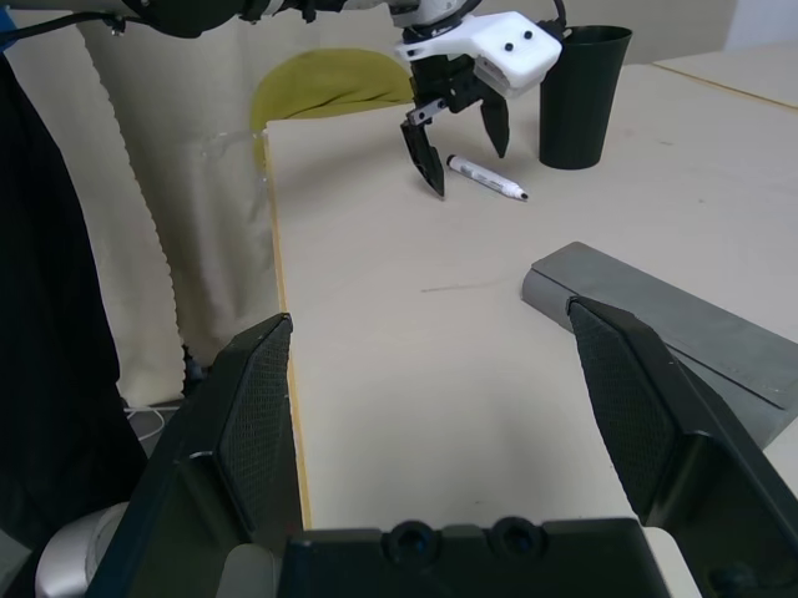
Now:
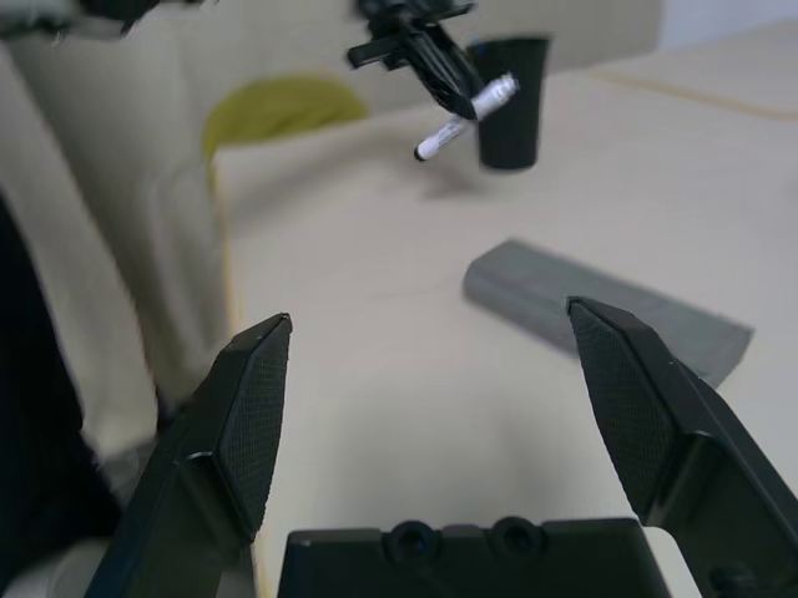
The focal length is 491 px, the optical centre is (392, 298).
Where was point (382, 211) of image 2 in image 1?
[435, 200]
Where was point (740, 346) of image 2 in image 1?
out of view
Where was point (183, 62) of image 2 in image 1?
[239, 29]
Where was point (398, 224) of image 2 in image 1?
[452, 216]
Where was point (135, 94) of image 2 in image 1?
[188, 57]
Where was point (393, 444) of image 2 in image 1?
[443, 447]
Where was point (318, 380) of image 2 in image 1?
[367, 372]
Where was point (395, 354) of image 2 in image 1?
[447, 353]
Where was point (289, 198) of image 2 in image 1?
[341, 178]
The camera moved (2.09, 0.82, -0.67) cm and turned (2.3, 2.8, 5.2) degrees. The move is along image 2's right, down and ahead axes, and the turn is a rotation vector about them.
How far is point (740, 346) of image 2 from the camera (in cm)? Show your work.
Same point in image 1: out of view, so can't triangulate
Depth by eye: about 24.6 cm
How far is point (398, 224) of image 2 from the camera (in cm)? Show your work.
Same point in image 1: (452, 216)
Lens distortion: small
With the camera's turn undone = (452, 216) rotated by (-2.3, -2.8, -5.2) degrees = (421, 232)
Disparity in x = 421 - 398 = 23 px
Pixels from centre = 421 - 392 = 29 px
Depth = (focal length * move right - pixels from centre * move ahead) / disparity = (491 * 2.09 - 29 * (-0.67)) / 23 = (1026.19 - (-19.43)) / 23 = 1045.62 / 23 = 45.5 cm
